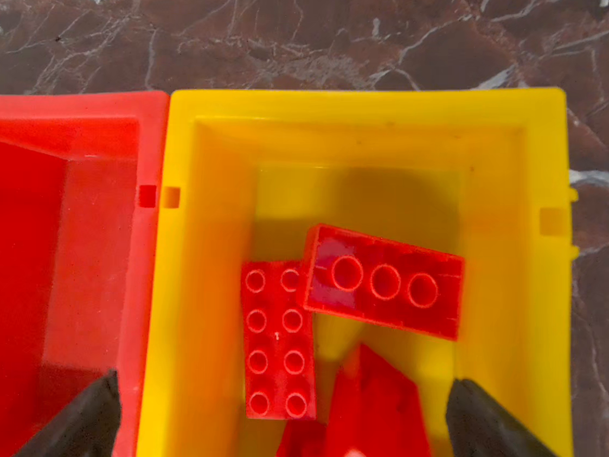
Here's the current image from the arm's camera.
In this image, the red lego seen at 380,281 sits on the gripper's right.
The forward offset of the end yellow bin seen at 463,193 from the gripper's fingertips along the gripper's axis is 8.4 cm.
To grasp the end yellow bin seen at 463,193, the jaws have to slide right.
Viewed through the wrist-mounted camera, the end yellow bin seen at 463,193 is displaced vertically from the gripper's boresight by 1.0 cm up.
Along the tool axis, the red lego seen at 380,281 sits beyond the tool tip by 5.0 cm.
